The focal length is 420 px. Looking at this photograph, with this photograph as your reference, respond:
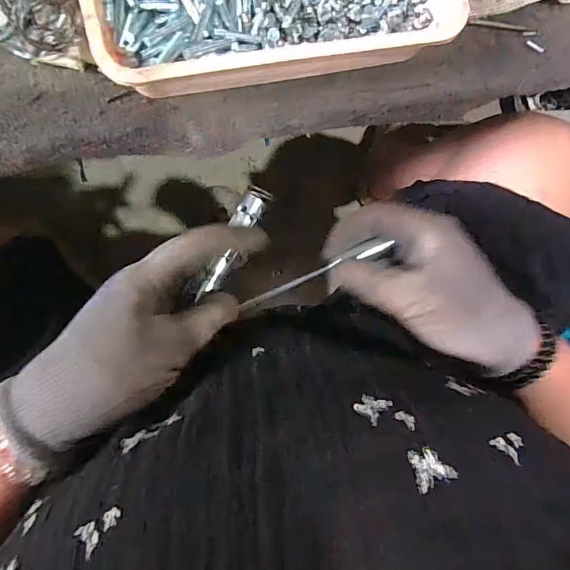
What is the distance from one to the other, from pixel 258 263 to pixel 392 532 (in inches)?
28.35

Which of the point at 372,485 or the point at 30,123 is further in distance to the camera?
the point at 30,123

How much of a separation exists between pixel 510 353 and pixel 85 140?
27.8 cm

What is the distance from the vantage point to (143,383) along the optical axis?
23.0cm

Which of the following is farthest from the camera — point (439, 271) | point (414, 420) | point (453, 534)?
point (439, 271)

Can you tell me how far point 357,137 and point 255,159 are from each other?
0.716ft

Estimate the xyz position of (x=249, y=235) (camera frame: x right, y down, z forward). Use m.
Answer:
(-0.023, -0.034, 0.268)

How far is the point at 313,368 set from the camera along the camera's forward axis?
250 millimetres

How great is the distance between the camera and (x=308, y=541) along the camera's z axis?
173mm

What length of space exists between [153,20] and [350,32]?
0.361 ft

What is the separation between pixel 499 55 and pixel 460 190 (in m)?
0.137

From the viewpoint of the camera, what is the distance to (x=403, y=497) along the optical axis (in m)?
0.180

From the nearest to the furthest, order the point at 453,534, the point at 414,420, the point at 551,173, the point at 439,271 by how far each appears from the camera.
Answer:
the point at 453,534
the point at 414,420
the point at 439,271
the point at 551,173

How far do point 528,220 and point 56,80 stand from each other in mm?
372

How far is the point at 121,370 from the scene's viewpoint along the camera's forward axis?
0.734 ft

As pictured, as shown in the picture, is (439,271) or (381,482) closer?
(381,482)

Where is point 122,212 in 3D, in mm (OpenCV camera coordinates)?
(-310, -145, 784)

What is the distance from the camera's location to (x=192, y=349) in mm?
248

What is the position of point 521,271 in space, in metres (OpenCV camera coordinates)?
(0.206, -0.015, 0.366)

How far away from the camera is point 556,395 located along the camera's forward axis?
28.0cm

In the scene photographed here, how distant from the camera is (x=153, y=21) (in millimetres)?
201

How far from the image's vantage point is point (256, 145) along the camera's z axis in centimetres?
81.2
